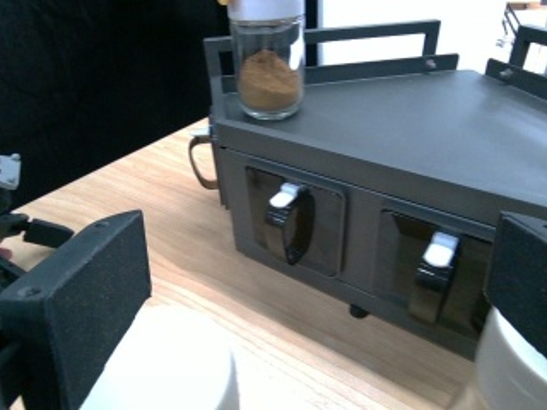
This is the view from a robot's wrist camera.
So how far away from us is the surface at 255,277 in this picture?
28.3 cm from the camera.
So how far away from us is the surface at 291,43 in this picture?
25.0 cm from the camera.
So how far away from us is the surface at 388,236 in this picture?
19.3 cm from the camera.
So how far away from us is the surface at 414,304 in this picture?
18.0 cm from the camera.
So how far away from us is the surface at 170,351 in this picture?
10.4 cm from the camera.
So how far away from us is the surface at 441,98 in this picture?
30.0 cm from the camera.
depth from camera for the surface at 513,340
8.4 cm.
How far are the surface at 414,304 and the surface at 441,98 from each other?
19.4 cm
